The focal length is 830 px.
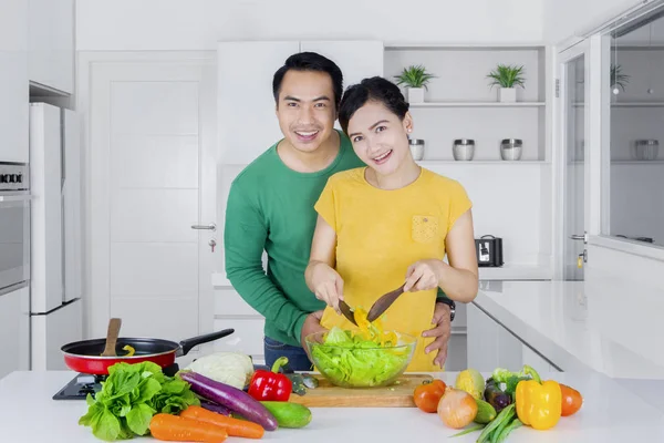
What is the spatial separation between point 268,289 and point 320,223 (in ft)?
0.89

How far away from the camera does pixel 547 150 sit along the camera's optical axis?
5.15 metres

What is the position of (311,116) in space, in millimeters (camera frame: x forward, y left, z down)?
(2291, 56, -288)

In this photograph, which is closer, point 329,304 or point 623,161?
point 329,304

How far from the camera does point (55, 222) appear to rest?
15.6 feet

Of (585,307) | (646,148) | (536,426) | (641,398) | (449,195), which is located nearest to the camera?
(536,426)

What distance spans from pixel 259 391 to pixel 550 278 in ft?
12.1

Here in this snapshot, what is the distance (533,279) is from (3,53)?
3.24 meters

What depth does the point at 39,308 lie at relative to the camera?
459 centimetres

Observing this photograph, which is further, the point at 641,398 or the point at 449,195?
the point at 449,195

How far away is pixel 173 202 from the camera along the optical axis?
5.41 meters

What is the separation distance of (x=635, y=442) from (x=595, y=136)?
316 centimetres

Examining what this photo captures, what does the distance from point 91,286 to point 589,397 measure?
420cm

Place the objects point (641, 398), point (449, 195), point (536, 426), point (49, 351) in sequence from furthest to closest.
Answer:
point (49, 351) → point (449, 195) → point (641, 398) → point (536, 426)

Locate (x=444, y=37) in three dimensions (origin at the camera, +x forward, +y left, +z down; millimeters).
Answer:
(5293, -715, -1173)

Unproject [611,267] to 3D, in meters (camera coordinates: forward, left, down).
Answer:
(4.10, -1.38, 0.23)

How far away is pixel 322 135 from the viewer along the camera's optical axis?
231 centimetres

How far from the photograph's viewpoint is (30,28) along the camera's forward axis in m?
4.60

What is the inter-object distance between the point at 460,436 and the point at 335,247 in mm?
832

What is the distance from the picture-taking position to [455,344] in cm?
531

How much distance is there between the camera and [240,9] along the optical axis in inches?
207

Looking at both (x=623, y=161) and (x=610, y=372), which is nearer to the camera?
(x=610, y=372)

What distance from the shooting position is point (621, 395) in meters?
1.83
